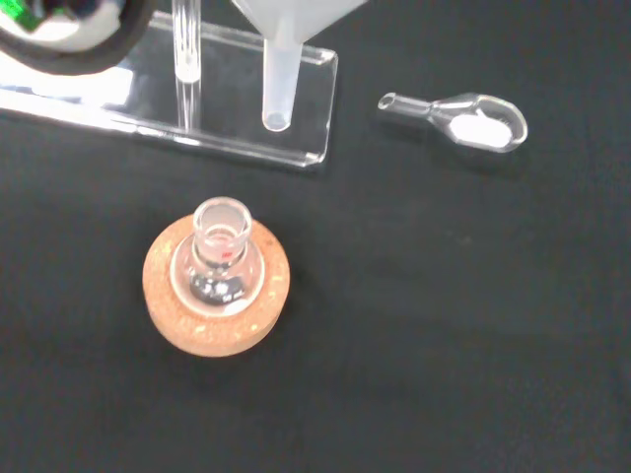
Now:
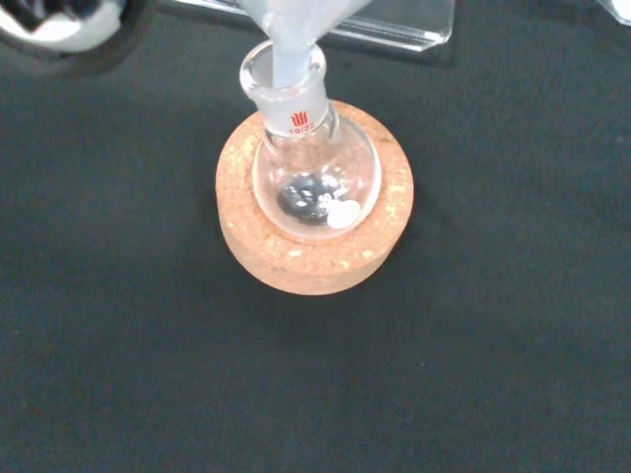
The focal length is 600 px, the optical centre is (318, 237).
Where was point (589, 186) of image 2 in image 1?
[425, 268]
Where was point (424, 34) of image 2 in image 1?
[306, 155]
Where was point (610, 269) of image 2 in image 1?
[438, 331]
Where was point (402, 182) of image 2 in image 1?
[281, 273]
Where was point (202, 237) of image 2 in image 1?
[133, 315]
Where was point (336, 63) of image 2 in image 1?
[239, 177]
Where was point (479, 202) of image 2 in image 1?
[345, 282]
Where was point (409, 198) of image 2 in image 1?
[286, 285]
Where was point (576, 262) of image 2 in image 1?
[413, 326]
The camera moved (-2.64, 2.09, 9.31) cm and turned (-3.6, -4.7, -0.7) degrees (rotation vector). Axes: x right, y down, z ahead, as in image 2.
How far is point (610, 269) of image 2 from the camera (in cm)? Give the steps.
In image 1: (438, 331)
Lens distortion: small
Corrected for the turn = (438, 331) rotated by (3.6, 4.7, 0.7) degrees = (488, 296)
Disparity in x = 488 - 610 = -122 px
Pixels from centre = 488 - 318 = 170 px
Depth = (focal length · move right - pixels from centre · move ahead) / disparity = (600 · (-2.64) - 170 · 9.31) / (-122) = (-1584 - 1582.7) / (-122) = -3166.7 / (-122) = 26.0 cm
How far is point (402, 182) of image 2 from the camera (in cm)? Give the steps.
In image 1: (281, 273)
Lens distortion: small
Corrected for the turn = (281, 273) rotated by (3.6, 4.7, 0.7) degrees = (330, 235)
Disparity in x = 330 - 402 = -72 px
Pixels from centre = 330 - 318 = 12 px
Depth = (focal length · move right - pixels from centre · move ahead) / disparity = (600 · (-2.64) - 12 · 9.31) / (-72) = (-1584 - 111.72) / (-72) = -1695.72 / (-72) = 23.6 cm
